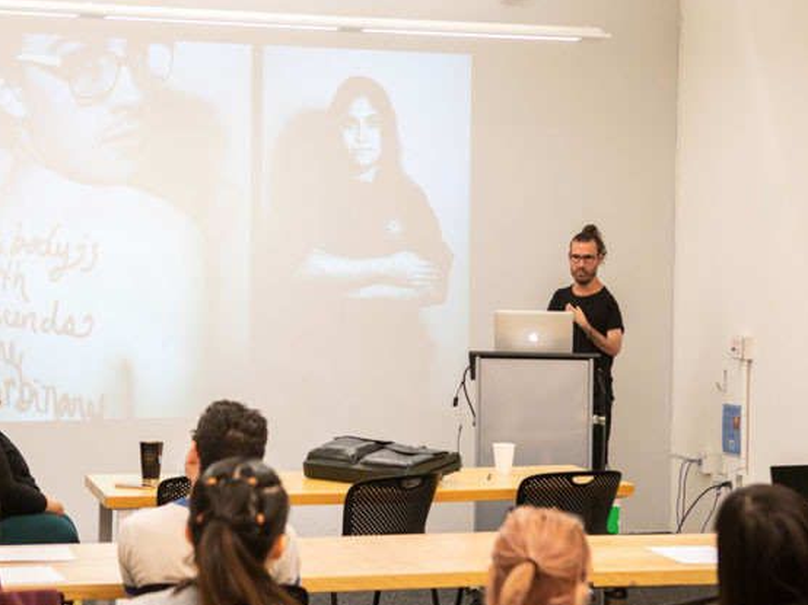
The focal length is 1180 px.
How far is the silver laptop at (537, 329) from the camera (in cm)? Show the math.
Opposite edges: (493, 330), (571, 332)
Physical size ≈ 38.2 cm
Size in the image = √((571 - 493)² + (332 - 330)²) = 78 px
Depth = focal length × physical size / size in the image = 1180 × 38.2 / 78 = 577.9 cm
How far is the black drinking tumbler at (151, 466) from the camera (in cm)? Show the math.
Opposite edges: (150, 441), (150, 487)
Physical size ≈ 17.9 cm
Size in the image = 487 - 441 = 46 px
Depth = focal length × physical size / size in the image = 1180 × 17.9 / 46 = 459.2 cm
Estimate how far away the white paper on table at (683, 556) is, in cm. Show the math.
Opposite edges: (649, 549), (716, 549)
Physical size ≈ 20.4 cm
Size in the image = 716 - 649 = 67 px
Depth = focal length × physical size / size in the image = 1180 × 20.4 / 67 = 359.3 cm
